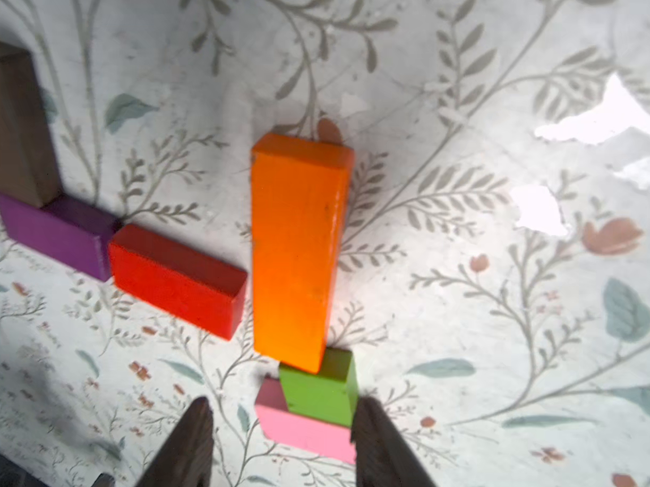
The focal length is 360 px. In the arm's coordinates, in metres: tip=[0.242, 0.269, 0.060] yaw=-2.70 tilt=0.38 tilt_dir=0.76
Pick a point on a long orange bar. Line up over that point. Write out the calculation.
Long orange bar: pixel (297, 249)
Where the gripper would land: (339, 288)
Error right in the picture ~ -0.014 m
Error up in the picture ~ 0.019 m
Picture right, in the arm's axes = (cos(yaw), sin(yaw)) = (cos(-2.70), sin(-2.70)) = (-0.904, -0.427)
Picture up, in the arm's axes = (-sin(yaw), cos(yaw)) = (0.427, -0.904)
Move = error right * picture right + error up * picture up = -0.014 * (-0.904, -0.427) + 0.019 * (0.427, -0.904) = (0.021, -0.011) m
Goal = tip + move = (0.242, 0.269) + (0.021, -0.011) = (0.263, 0.258) m
Length of the move = sqrt(0.021**2 + (-0.011)**2) = 0.024 m
Lined up to begin with (within 0.02 m)? 0.024 >= 0.02, so no
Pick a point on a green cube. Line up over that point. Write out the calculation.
Green cube: pixel (318, 392)
Where the gripper would land: (339, 288)
Error right in the picture ~ -0.004 m
Error up in the picture ~ -0.055 m
Picture right, in the arm's axes = (cos(yaw), sin(yaw)) = (cos(-2.70), sin(-2.70)) = (-0.904, -0.427)
Picture up, in the arm's axes = (-sin(yaw), cos(yaw)) = (0.427, -0.904)
Move = error right * picture right + error up * picture up = -0.004 * (-0.904, -0.427) + (-0.055) * (0.427, -0.904) = (-0.020, 0.051) m
Goal = tip + move = (0.242, 0.269) + (-0.020, 0.051) = (0.222, 0.320) m
Length of the move = sqrt((-0.020)**2 + 0.051**2) = 0.055 m
Lined up to begin with (within 0.02 m)? 0.055 >= 0.02, so no
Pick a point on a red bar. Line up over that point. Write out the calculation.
Red bar: pixel (178, 281)
Where the gripper would land: (339, 288)
Error right in the picture ~ -0.067 m
Error up in the picture ~ -0.013 m
Picture right, in the arm's axes = (cos(yaw), sin(yaw)) = (cos(-2.70), sin(-2.70)) = (-0.904, -0.427)
Picture up, in the arm's axes = (-sin(yaw), cos(yaw)) = (0.427, -0.904)
Move = error right * picture right + error up * picture up = -0.067 * (-0.904, -0.427) + (-0.013) * (0.427, -0.904) = (0.055, 0.040) m
Goal = tip + move = (0.242, 0.269) + (0.055, 0.040) = (0.297, 0.309) m
Length of the move = sqrt(0.055**2 + 0.040**2) = 0.068 m
Lined up to begin with (within 0.02 m)? 0.068 >= 0.02, so no
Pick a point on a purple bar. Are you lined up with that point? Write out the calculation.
Purple bar: pixel (56, 236)
Where the gripper would land: (339, 288)
Error right in the picture ~ -0.133 m
Error up in the picture ~ -0.008 m (measured parallel to the ground, though from here the point appears above the landing spot)
Picture right, in the arm's axes = (cos(yaw), sin(yaw)) = (cos(-2.70), sin(-2.70)) = (-0.904, -0.427)
Picture up, in the arm's axes = (-sin(yaw), cos(yaw)) = (0.427, -0.904)
Move = error right * picture right + error up * picture up = -0.133 * (-0.904, -0.427) + (-0.008) * (0.427, -0.904) = (0.117, 0.064) m
Goal = tip + move = (0.242, 0.269) + (0.117, 0.064) = (0.359, 0.333) m
Length of the move = sqrt(0.117**2 + 0.064**2) = 0.133 m
Lined up (within 0.02 m)? 0.133 >= 0.02, so no
